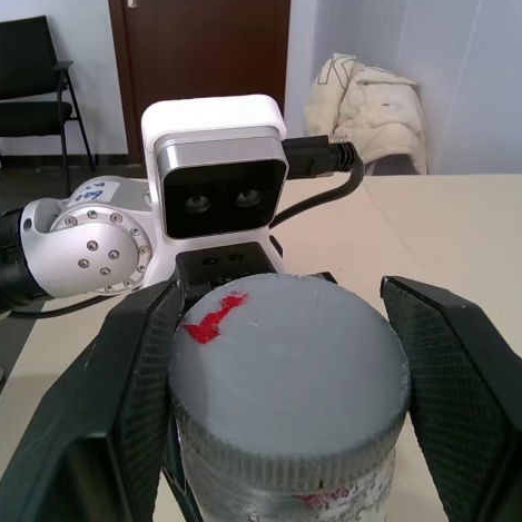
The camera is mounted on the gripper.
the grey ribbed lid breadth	45 millimetres
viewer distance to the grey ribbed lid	78 millimetres
